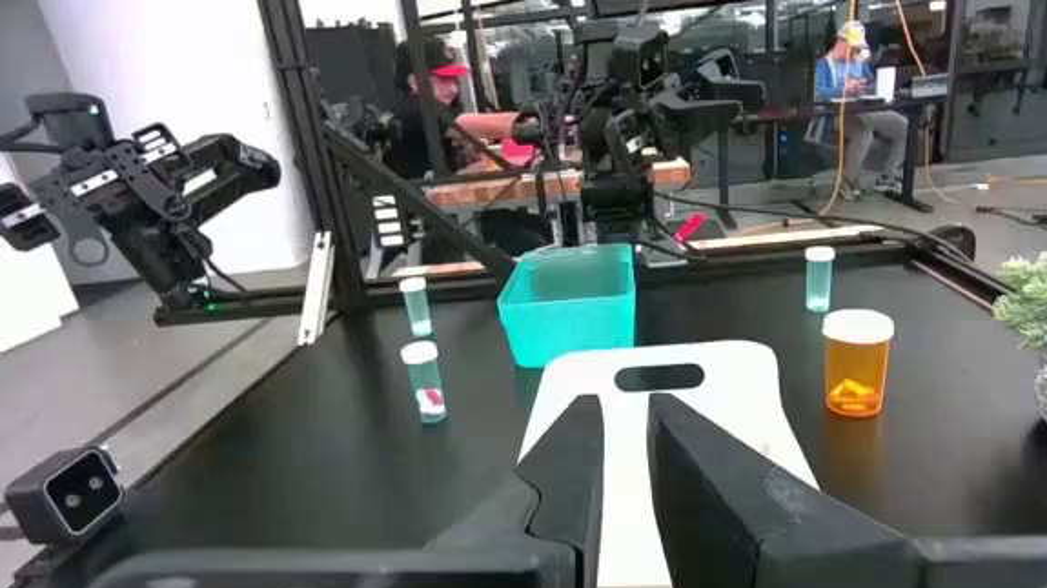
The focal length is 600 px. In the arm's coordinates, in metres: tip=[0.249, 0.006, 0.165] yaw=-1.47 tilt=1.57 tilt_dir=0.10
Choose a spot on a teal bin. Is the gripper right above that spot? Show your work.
Teal bin: at (576, 324)
Where the gripper would land: below the picture
Gap right in the picture ≈ -0.028 m
Gap up in the picture ≈ 0.394 m
Picture right, in the arm's axes = (cos(yaw), sin(yaw)) = (cos(-1.47), sin(-1.47)) = (0.101, -0.995)
Picture up, in the arm's axes = (-sin(yaw), cos(yaw)) = (0.995, 0.101)
Move = gap right × picture right + gap up × picture up = -0.028 × (0.101, -0.995) + 0.394 × (0.995, 0.101) = (0.389, 0.068) m
Goal = tip + move = (0.249, 0.006) + (0.389, 0.068) = (0.638, 0.074) m
Length of the move = √(0.389² + 0.068²) = 0.395 m
Lined up (within 0.02 m)? 0.395 ≥ 0.02, so no
